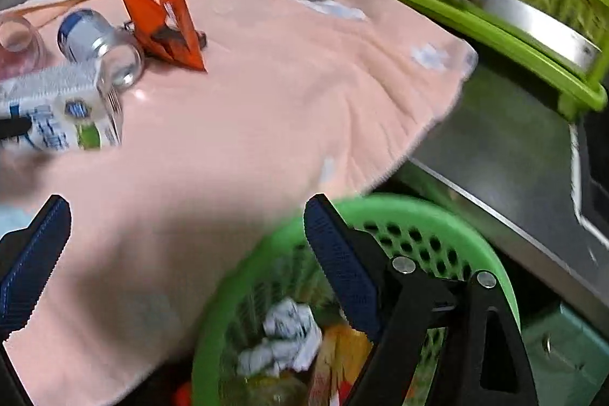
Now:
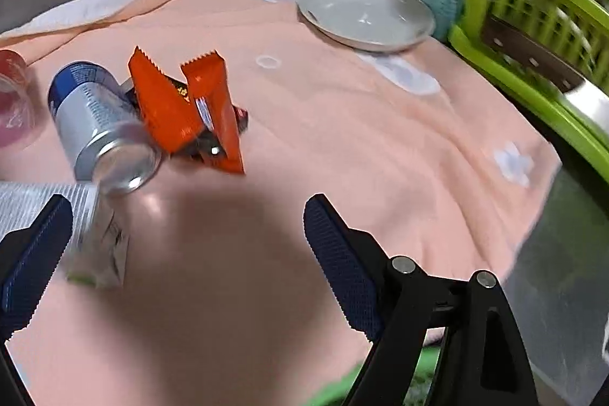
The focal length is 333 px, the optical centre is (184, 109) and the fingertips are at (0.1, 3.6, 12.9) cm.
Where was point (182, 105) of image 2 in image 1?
[155, 6]
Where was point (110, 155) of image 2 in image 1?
[108, 56]
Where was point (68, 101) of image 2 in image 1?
[74, 30]
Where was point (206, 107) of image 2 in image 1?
[172, 9]
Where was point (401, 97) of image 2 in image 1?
[328, 20]
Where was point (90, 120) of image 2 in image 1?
[94, 33]
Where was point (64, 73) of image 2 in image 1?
[69, 17]
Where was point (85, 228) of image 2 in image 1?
[92, 95]
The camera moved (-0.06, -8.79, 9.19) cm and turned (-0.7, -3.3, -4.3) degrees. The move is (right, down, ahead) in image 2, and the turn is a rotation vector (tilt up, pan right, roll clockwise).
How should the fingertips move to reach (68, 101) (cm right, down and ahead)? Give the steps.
Match in image 1: (74, 30)
Lens distortion: too large to triangulate
Depth ≈ 23.5 cm
Right of the camera ≈ -8.6 cm
Down from the camera ≈ -0.6 cm
Offset = (right, down, depth) - fingertips = (-8.6, -0.6, 23.5) - (0.1, 3.6, 12.9) = (-8.7, -4.2, 10.6) cm
Is that point where the fingertips would close? no
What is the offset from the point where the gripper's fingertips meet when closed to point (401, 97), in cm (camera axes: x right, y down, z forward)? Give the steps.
Match in image 1: (328, 20)
Lens distortion: too large to triangulate
Depth ≈ 26.8 cm
Right of the camera ≈ 20.6 cm
Down from the camera ≈ -1.2 cm
Offset = (right, down, depth) - fingertips = (20.6, -1.2, 26.8) - (0.1, 3.6, 12.9) = (20.5, -4.8, 13.9) cm
Is that point where the fingertips would close? no
